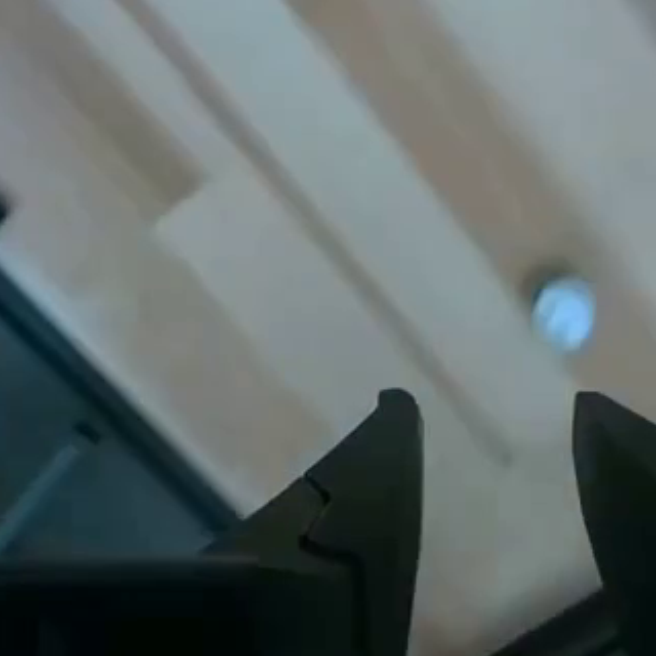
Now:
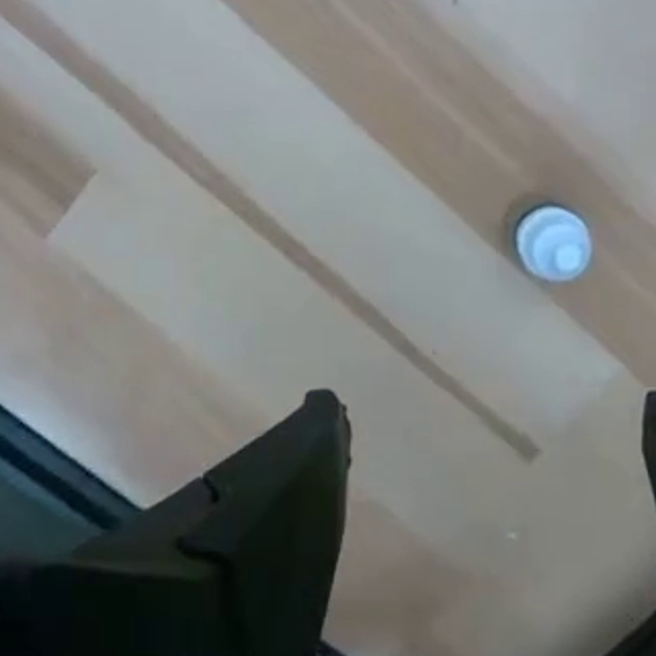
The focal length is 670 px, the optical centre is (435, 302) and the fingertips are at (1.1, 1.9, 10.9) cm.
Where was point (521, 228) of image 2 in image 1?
[543, 290]
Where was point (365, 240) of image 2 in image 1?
[413, 271]
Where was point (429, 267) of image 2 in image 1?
[459, 299]
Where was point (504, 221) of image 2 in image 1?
[527, 276]
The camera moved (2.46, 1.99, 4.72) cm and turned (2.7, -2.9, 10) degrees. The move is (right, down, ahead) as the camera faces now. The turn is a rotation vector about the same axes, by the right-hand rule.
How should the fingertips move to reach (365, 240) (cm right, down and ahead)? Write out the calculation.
In image 1: (413, 271)
Lens distortion: small
Without the rotation = (413, 271) rotated by (-2.7, 2.9, -10) degrees = (444, 304)
Parallax in x = 444 − 365 = 79 px
Pixels from centre = 444 − 435 = 9 px
Depth = (focal length × move right − pixels from centre × move ahead) ÷ parallax = (670 × 2.46 − 9 × 4.72) ÷ 79 = (1648.2 − 42.48) ÷ 79 = 1605.72 ÷ 79 = 20.3 cm
Right of the camera = (x − centre x) × depth ÷ focal length = (365 − 435) × 20.3 ÷ 670 = -2.1 cm
Down from the camera = (y − centre y) × depth ÷ focal length = (240 − 302) × 20.3 ÷ 670 = -1.9 cm
From the fingertips = (right, down, depth) − fingertips = (-2.1, -1.9, 20.3) − (1.1, 1.9, 10.9) = (-3.2, -3.8, 9.4) cm
If I closed now, would that point be between the fingertips? no
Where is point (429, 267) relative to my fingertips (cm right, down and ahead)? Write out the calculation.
In image 1: (459, 299)
Lens distortion: small
Without the rotation = (459, 299) rotated by (-2.7, 2.9, -10) degrees = (495, 323)
Parallax in x = 495 − 429 = 66 px
Pixels from centre = 495 − 435 = 60 px
Depth = (focal length × move right − pixels from centre × move ahead) ÷ parallax = (670 × 2.46 − 60 × 4.72) ÷ 66 = (1648.2 − 283.2) ÷ 66 = 1365 ÷ 66 = 20.7 cm
Right of the camera = (x − centre x) × depth ÷ focal length = (429 − 435) × 20.7 ÷ 670 = -0.2 cm
Down from the camera = (y − centre y) × depth ÷ focal length = (267 − 302) × 20.7 ÷ 670 = -1.1 cm
From the fingertips = (right, down, depth) − fingertips = (-0.2, -1.1, 20.7) − (1.1, 1.9, 10.9) = (-1.3, -3.0, 9.8) cm
If I closed now, would that point be between the fingertips? no
